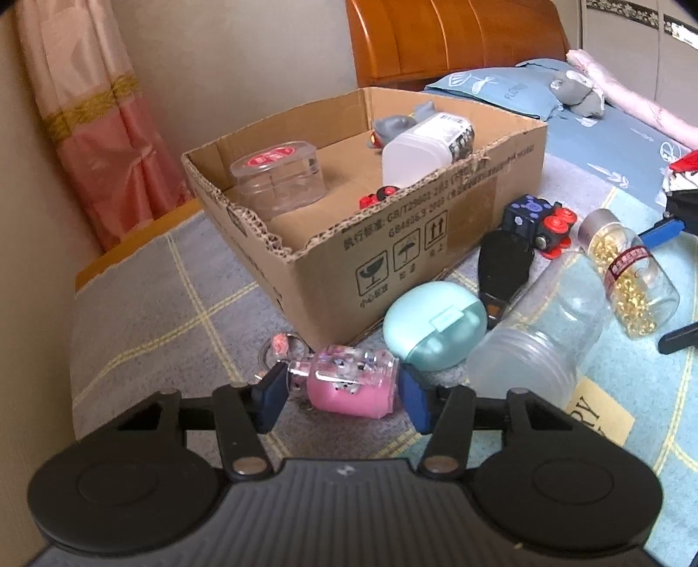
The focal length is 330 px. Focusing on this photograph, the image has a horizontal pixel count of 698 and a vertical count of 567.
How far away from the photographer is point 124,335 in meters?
0.207

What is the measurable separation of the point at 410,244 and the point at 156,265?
0.232m

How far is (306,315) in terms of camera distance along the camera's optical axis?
146 millimetres

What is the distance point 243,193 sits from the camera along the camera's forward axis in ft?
0.782

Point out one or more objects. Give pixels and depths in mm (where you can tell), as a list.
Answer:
- small pink glitter bottle [344,382]: 128 mm
- cardboard box [392,244]: 154 mm
- clear tub [279,179]
- grey toy [392,127]
- mint oval case [433,325]: 159 mm
- wooden headboard [453,39]: 913 mm

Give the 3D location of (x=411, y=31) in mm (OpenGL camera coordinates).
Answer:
(224, 888, -822)

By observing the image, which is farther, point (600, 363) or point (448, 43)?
point (448, 43)

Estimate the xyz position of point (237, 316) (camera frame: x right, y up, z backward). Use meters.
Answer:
(-0.073, -0.016, -0.210)

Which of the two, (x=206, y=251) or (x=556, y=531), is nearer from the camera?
(x=556, y=531)

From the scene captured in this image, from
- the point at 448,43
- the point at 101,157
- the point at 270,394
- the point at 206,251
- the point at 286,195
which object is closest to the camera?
the point at 270,394

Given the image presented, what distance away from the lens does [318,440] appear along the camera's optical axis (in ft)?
0.480

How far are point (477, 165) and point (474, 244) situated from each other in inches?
2.46

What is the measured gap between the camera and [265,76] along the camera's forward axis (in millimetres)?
848

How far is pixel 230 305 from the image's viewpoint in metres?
0.217

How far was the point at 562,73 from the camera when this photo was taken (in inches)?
27.91

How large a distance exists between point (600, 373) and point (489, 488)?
0.500ft

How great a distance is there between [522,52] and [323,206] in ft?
5.562

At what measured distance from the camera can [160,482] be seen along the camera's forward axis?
4.9 centimetres
